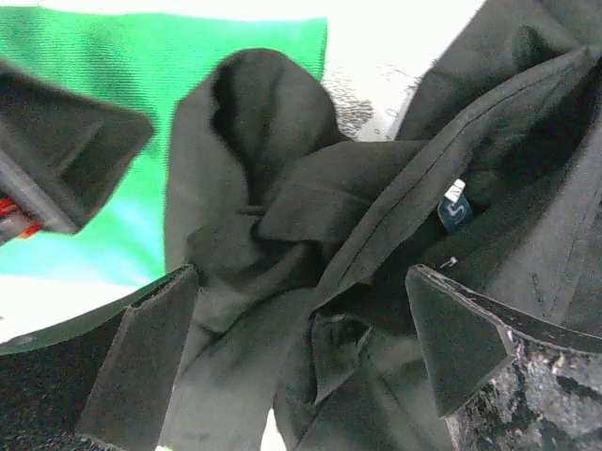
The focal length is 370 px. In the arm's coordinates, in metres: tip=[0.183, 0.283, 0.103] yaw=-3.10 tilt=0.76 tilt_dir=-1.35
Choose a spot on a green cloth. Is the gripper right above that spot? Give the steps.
Green cloth: pixel (138, 61)
Spot straight below the gripper: (313, 260)
Offset right in the picture ~ -0.109 m
Offset up in the picture ~ 0.110 m
Picture right, in the arm's axes = (cos(yaw), sin(yaw)) = (cos(-3.10), sin(-3.10)) = (-0.999, -0.042)
Picture up, in the arm's axes = (-sin(yaw), cos(yaw)) = (0.042, -0.999)
Move = offset right * picture right + offset up * picture up = -0.109 * (-0.999, -0.042) + 0.110 * (0.042, -0.999) = (0.114, -0.105) m
New position = tip + move = (0.183, 0.283) + (0.114, -0.105) = (0.297, 0.178) m
Length of the move = sqrt(0.114**2 + (-0.105)**2) = 0.155 m
Lined up (within 0.02 m)? 0.155 >= 0.02, so no
